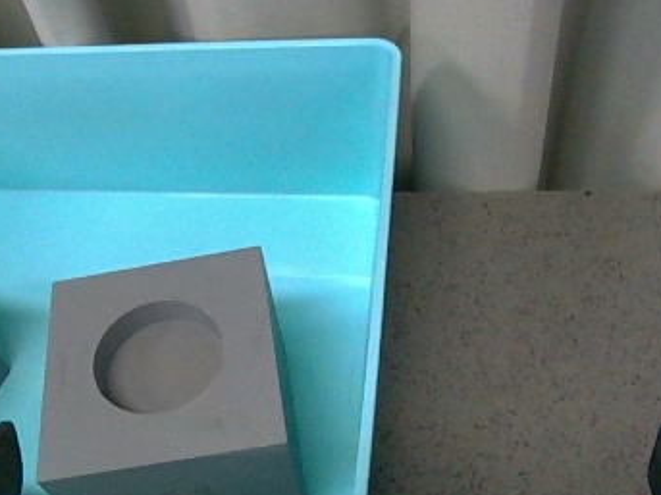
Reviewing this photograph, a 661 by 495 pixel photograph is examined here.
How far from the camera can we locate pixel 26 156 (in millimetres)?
442

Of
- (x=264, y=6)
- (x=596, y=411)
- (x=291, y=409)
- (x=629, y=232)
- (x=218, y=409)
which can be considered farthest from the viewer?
(x=629, y=232)

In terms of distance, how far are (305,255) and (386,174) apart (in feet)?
0.38

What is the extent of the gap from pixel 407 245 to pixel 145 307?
0.536ft

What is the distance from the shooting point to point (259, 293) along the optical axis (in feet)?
0.98

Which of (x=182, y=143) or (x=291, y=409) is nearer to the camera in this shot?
(x=291, y=409)

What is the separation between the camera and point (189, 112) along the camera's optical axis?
15.91 inches

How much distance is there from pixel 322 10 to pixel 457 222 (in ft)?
0.43

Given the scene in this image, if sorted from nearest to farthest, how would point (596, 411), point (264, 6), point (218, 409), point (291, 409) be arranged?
point (218, 409) → point (291, 409) → point (596, 411) → point (264, 6)

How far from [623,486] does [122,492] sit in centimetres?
20.4

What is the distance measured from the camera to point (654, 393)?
1.152 ft

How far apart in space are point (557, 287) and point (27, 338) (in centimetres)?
27.4

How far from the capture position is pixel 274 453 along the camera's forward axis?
10.35 inches

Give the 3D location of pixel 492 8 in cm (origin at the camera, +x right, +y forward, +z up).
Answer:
(7.1, 35.1, 10.6)

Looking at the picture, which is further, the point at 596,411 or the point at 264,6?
the point at 264,6

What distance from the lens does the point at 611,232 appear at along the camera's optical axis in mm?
411

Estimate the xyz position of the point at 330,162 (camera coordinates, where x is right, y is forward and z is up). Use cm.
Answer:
(-0.1, 42.2, 4.6)

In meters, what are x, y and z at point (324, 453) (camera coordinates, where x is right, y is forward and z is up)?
(-0.003, 0.340, -0.092)

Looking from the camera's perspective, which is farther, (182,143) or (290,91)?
(182,143)

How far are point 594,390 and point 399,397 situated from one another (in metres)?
0.09

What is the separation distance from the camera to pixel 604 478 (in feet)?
1.08

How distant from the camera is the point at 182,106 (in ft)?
1.32

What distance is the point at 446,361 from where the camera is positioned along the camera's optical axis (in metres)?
0.37
